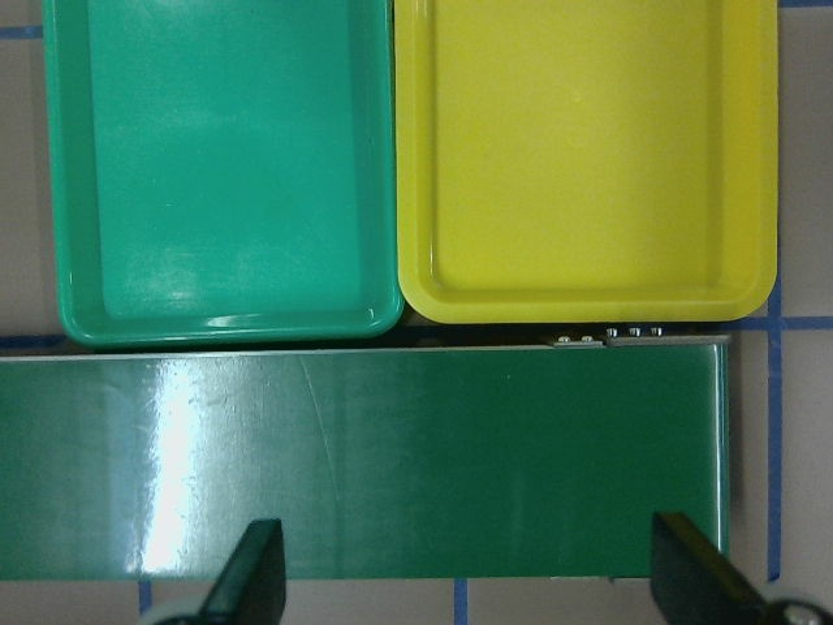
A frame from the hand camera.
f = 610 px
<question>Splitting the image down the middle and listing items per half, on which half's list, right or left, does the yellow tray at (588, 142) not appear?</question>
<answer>left</answer>
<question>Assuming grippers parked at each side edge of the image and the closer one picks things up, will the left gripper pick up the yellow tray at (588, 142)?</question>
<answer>no</answer>
